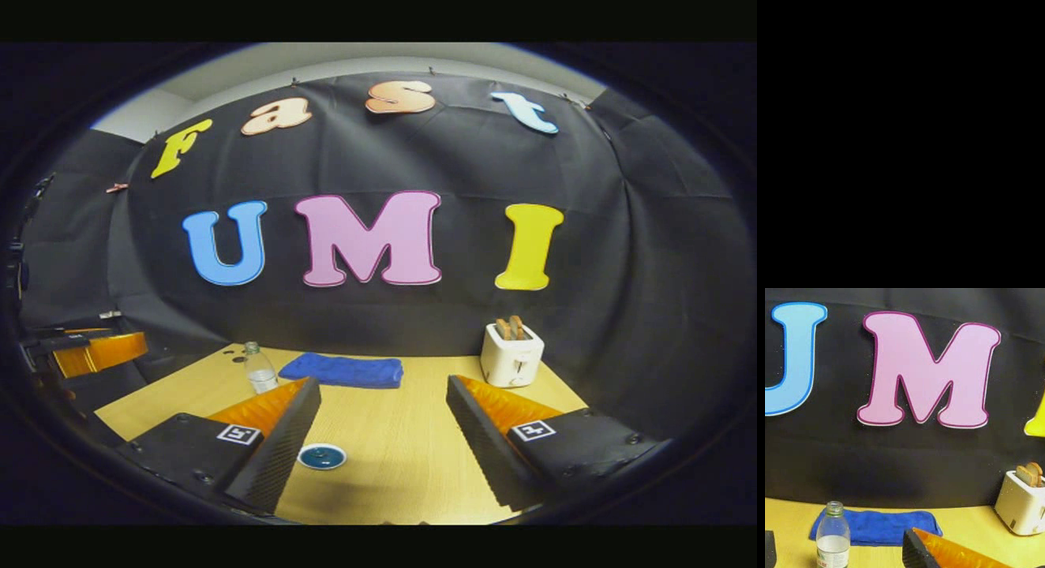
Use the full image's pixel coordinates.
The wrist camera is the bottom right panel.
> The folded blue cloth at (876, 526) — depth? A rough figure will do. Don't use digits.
six hundred fifty-six millimetres
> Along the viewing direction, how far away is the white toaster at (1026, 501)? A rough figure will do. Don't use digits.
six hundred seventy-four millimetres
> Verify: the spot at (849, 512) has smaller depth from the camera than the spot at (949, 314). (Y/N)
N
